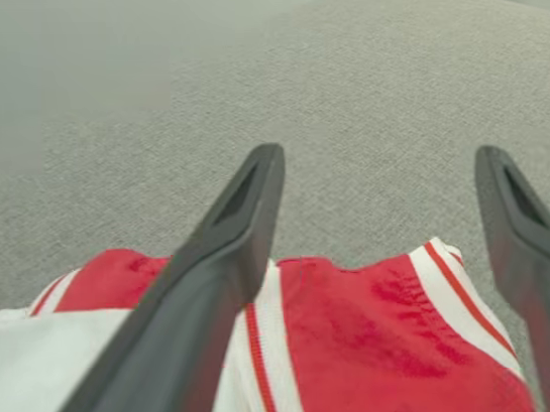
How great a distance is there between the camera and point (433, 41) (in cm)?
40.0

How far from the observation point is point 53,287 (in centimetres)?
20.5

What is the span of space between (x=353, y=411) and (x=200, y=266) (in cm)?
10.1

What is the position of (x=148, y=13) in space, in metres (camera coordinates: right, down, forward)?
(-0.184, -0.283, 0.731)

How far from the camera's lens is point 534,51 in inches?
14.81

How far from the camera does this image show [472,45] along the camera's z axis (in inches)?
15.34

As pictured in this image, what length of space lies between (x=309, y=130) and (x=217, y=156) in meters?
0.06

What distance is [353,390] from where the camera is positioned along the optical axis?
0.16 metres

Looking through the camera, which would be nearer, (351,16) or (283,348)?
(283,348)

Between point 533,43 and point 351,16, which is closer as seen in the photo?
point 533,43

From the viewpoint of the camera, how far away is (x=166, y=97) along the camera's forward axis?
364 millimetres

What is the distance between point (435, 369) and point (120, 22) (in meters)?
0.68

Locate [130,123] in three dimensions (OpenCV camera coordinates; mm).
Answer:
(-93, -55, 340)

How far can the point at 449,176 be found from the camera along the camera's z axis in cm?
27.2

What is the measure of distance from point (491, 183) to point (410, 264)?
113 mm

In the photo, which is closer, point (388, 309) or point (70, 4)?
point (388, 309)

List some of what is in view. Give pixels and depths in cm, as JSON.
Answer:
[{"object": "garment", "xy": [373, 361], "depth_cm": 17.1}]

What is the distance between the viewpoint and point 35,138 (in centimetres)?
34.0
